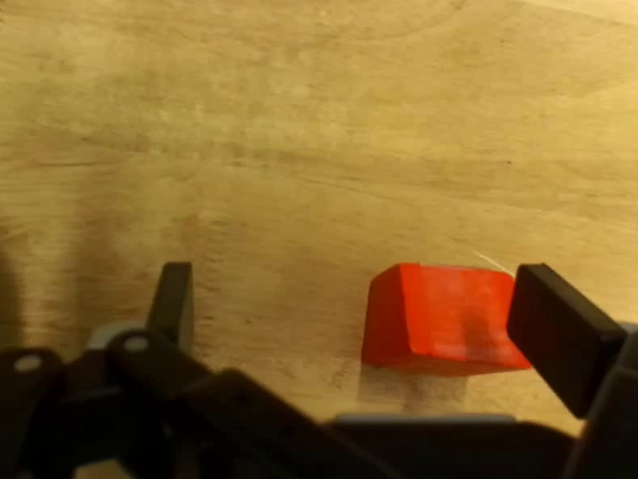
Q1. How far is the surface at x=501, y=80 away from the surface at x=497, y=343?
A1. 10.2 centimeters

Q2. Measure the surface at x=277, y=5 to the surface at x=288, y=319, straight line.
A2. 11.0 centimeters

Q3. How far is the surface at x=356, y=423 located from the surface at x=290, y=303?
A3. 10.9 centimeters

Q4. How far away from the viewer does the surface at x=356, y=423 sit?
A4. 9.6 centimeters

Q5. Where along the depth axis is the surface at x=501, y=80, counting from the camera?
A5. 22.8 centimeters

